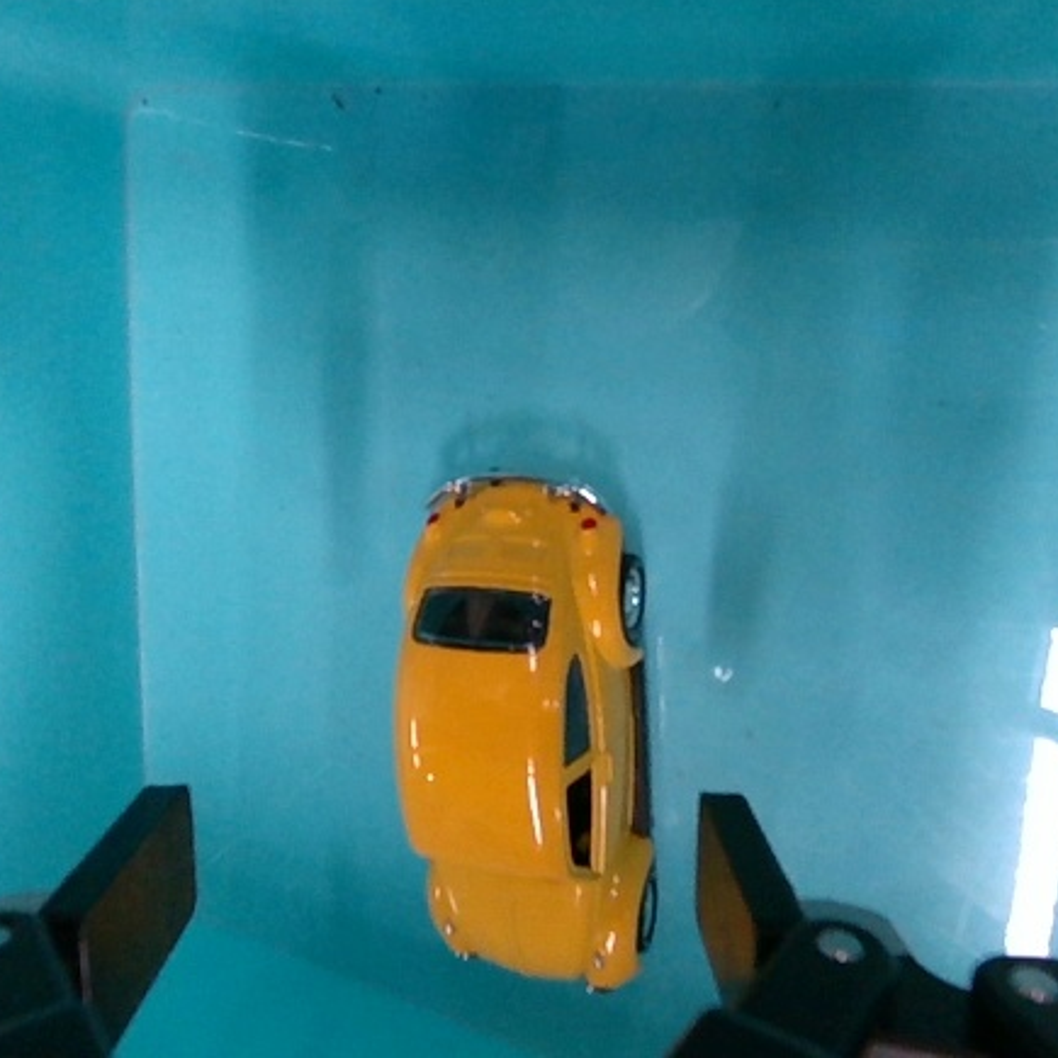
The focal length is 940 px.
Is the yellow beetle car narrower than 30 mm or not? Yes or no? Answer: no
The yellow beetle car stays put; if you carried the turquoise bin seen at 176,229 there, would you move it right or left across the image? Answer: right
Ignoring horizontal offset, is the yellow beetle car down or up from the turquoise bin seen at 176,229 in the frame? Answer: down
